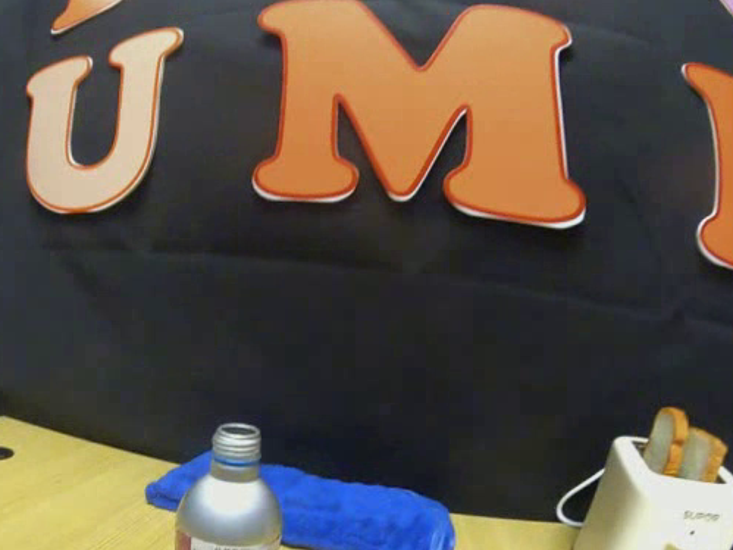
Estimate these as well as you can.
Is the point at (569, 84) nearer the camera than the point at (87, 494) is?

No

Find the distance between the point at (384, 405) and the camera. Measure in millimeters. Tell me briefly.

About 554 mm from the camera.

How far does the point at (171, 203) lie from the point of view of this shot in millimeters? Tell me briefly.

569 mm.

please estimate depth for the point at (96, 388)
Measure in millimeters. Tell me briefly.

Maybe 583 mm.

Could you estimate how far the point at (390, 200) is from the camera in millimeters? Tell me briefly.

548 mm or so.

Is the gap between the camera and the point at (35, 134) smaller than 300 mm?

No

